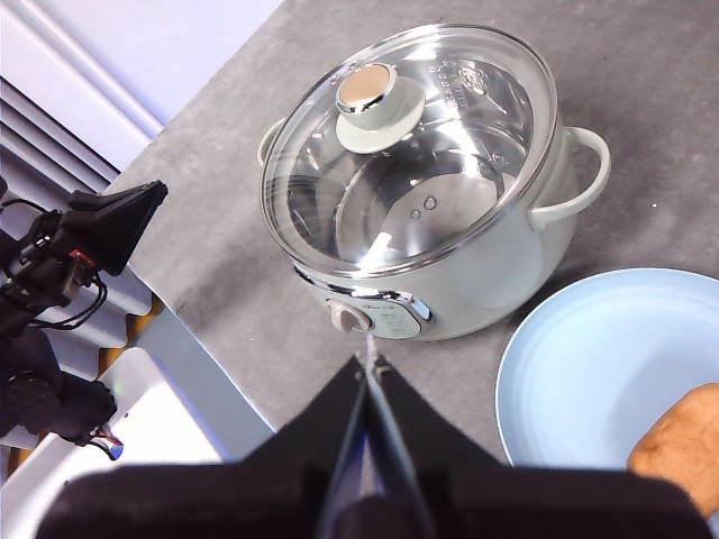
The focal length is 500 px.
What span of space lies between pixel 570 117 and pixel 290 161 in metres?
0.279

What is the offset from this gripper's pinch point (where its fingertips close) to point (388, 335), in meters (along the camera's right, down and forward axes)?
(0.016, 0.028, 0.269)

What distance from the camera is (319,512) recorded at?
6.8cm

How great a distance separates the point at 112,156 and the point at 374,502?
59.43 inches

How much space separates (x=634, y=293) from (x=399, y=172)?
23.2cm

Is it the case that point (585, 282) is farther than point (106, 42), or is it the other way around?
point (106, 42)

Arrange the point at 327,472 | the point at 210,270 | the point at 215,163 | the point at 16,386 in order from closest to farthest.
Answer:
the point at 327,472, the point at 16,386, the point at 210,270, the point at 215,163

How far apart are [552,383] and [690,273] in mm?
125

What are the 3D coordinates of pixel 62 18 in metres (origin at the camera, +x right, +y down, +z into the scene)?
(-0.669, -0.546, 1.106)

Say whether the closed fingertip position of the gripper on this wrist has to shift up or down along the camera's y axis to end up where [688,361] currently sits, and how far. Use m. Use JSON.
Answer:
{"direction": "down", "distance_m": 0.039}

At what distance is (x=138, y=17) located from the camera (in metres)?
1.158

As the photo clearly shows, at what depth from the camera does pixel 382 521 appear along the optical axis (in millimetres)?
68

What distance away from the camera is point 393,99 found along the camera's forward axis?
1.165 ft

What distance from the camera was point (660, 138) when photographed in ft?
1.479

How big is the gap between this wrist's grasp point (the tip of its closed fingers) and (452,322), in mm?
263

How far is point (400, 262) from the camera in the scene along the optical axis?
33.6cm

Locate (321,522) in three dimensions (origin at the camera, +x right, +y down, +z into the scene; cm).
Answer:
(-0.6, 3.5, 7.0)

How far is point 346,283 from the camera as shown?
355mm

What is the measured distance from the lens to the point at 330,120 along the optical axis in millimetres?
444

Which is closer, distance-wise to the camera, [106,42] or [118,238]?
[118,238]

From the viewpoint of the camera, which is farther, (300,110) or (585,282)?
(300,110)

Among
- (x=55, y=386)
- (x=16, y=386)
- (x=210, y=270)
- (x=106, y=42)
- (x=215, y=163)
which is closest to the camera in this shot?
(x=16, y=386)

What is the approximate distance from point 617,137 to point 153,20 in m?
1.105

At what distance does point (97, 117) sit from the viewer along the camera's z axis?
4.208ft

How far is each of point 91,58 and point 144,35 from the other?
0.134 m

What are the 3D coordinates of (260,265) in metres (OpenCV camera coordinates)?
(-0.124, -0.003, 0.580)

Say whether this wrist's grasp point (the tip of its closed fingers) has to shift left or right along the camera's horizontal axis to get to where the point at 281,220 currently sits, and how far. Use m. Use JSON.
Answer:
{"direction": "left", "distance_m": 0.069}
